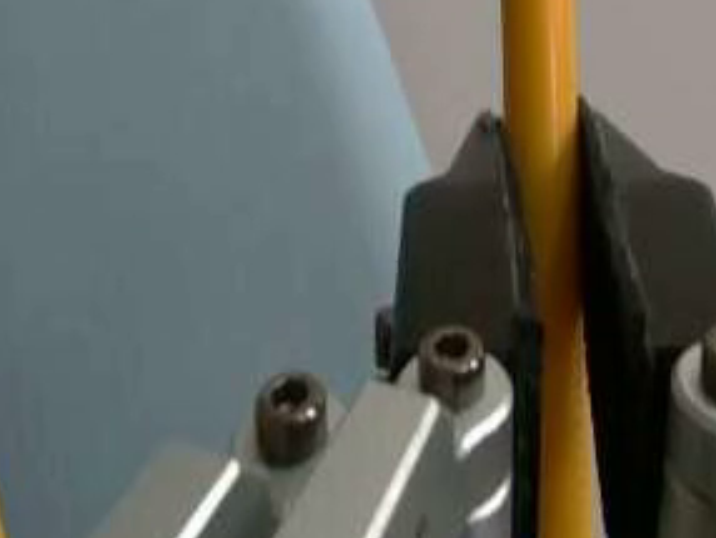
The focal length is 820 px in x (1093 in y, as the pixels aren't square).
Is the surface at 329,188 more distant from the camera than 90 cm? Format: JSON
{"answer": false}
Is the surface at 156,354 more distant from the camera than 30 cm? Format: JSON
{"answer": true}
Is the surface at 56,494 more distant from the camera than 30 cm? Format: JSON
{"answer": true}
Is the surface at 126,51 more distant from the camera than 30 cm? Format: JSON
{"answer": true}
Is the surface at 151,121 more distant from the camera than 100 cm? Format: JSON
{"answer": false}
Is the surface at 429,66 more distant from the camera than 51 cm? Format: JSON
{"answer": true}
